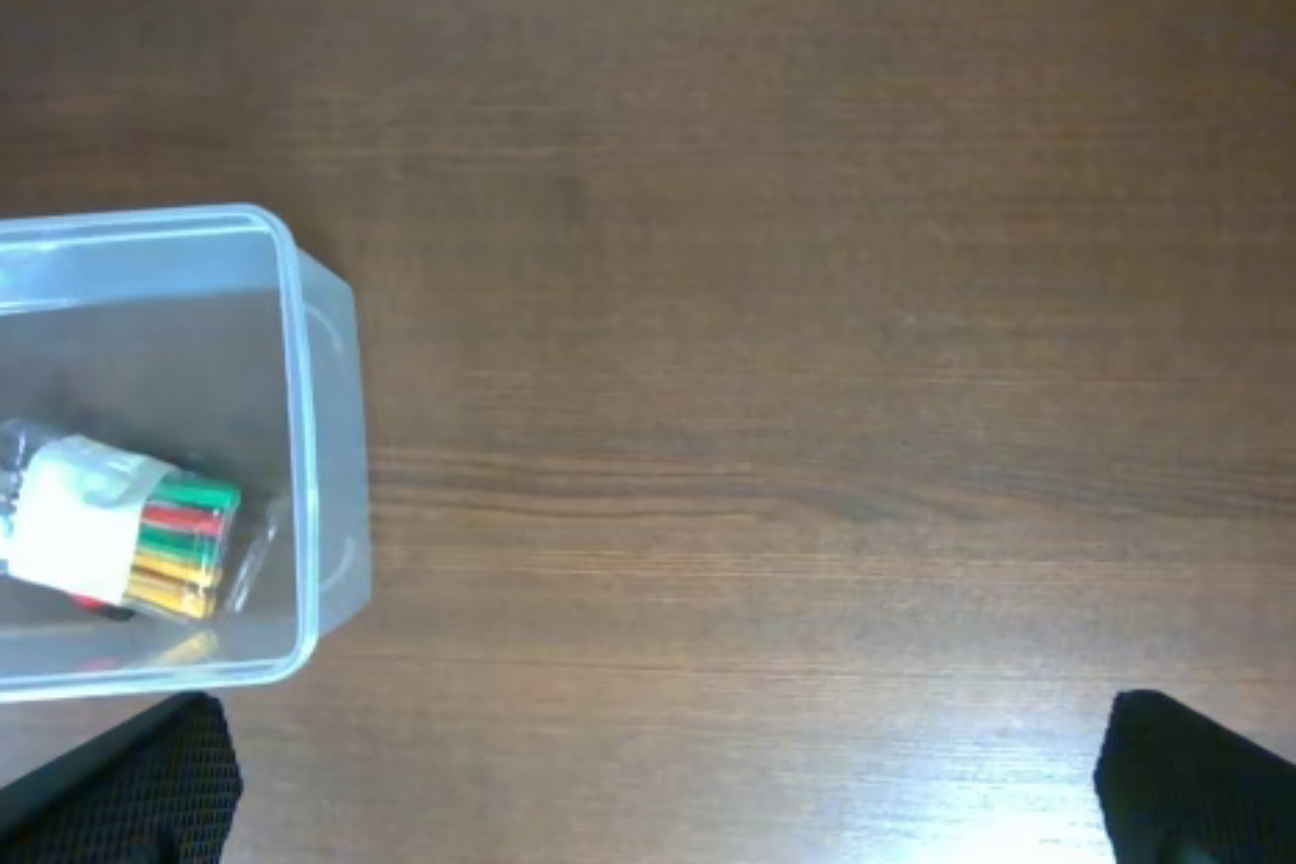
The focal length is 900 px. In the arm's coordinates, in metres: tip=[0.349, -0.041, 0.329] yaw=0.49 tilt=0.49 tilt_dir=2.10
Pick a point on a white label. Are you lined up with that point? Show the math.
White label: pixel (92, 480)
Going straight down, the gripper lands at: (672, 527)
Offset right in the image ≈ -0.260 m
Offset up in the image ≈ 0.022 m
Image right, in the arm's axes = (cos(yaw), sin(yaw)) = (cos(0.49), sin(0.49)) = (0.882, 0.471)
Image up, in the arm's axes = (-sin(yaw), cos(yaw)) = (-0.471, 0.882)
Move = offset right * image right + offset up * image up = -0.260 * (0.882, 0.471) + 0.022 * (-0.471, 0.882) = (-0.240, -0.103) m
Target = tip + move = (0.349, -0.041) + (-0.240, -0.103) = (0.109, -0.144) m
Distance to move = sqrt((-0.240)^2 + (-0.103)^2) = 0.261 m
Lined up (within 0.02 m)? 0.261 >= 0.02, so no
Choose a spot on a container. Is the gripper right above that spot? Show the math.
Container: pixel (137, 328)
Going straight down, the gripper lands at: (672, 527)
Offset right in the image ≈ -0.271 m
Offset up in the image ≈ 0.098 m
Image right, in the arm's axes = (cos(yaw), sin(yaw)) = (cos(0.49), sin(0.49)) = (0.882, 0.471)
Image up, in the arm's axes = (-sin(yaw), cos(yaw)) = (-0.471, 0.882)
Move = offset right * image right + offset up * image up = -0.271 * (0.882, 0.471) + 0.098 * (-0.471, 0.882) = (-0.285, -0.041) m
Target = tip + move = (0.349, -0.041) + (-0.285, -0.041) = (0.064, -0.082) m
Distance to move = sqrt((-0.285)^2 + (-0.041)^2) = 0.288 m
Lined up (within 0.02 m)? 0.288 >= 0.02, so no
